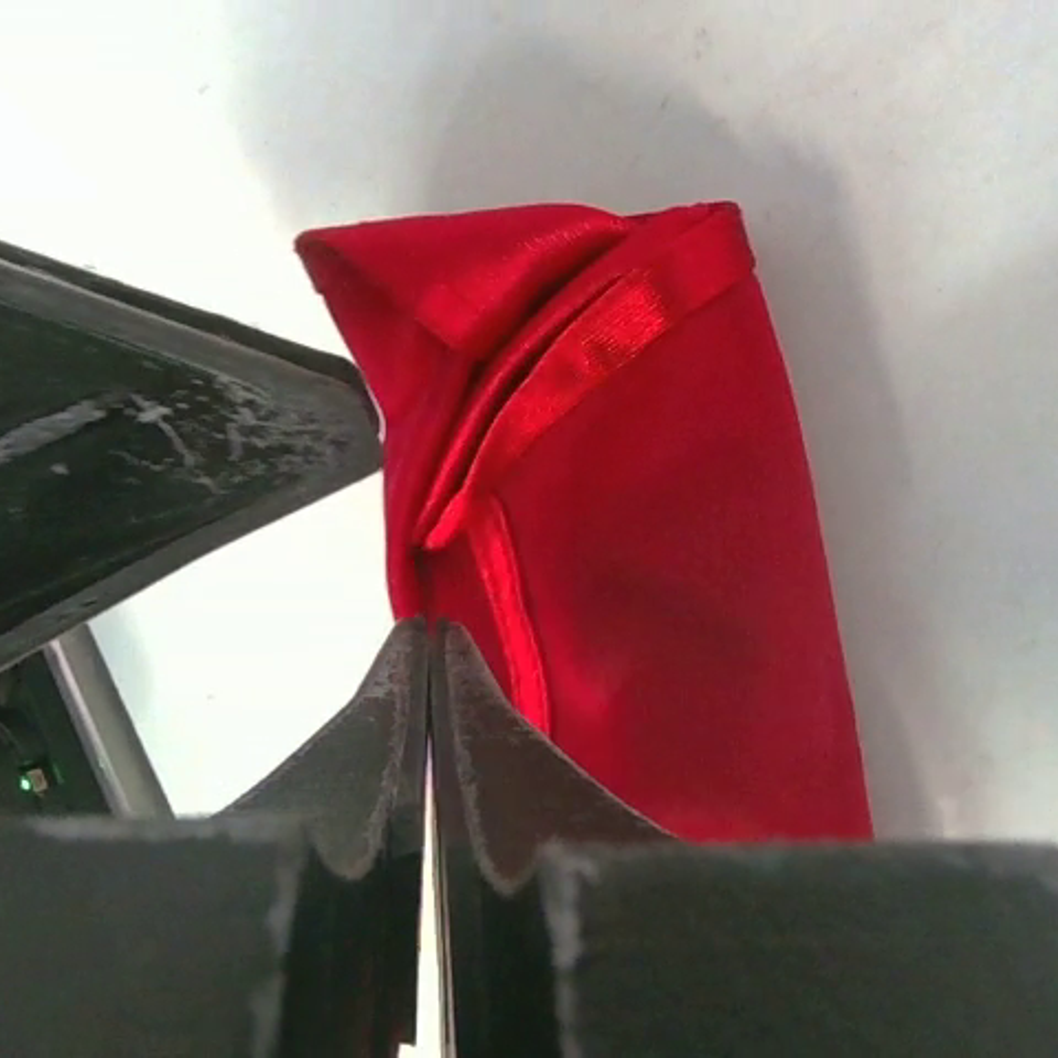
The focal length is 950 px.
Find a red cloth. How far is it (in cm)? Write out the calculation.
Location: (605, 530)
Edge pixels: (391, 587), (808, 476)
Size in the image = √((808 − 391)² + (587 − 476)²) = 432 px
Physical size ≈ 6.7 cm
Distance = focal length × physical size ÷ size in the image = 950 × 6.7 ÷ 432 = 14.7 cm
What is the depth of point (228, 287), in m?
0.23
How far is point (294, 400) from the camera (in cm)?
13.1
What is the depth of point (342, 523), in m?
0.21
